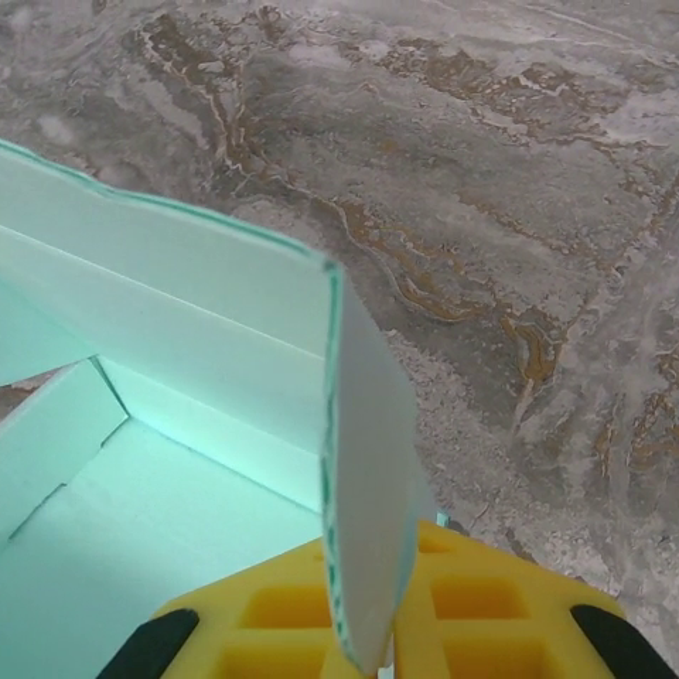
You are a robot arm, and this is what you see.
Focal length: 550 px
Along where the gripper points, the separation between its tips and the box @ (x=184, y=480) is 10 centimeters.
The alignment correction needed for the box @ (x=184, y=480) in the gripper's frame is 7 centimeters left and 6 centimeters down.
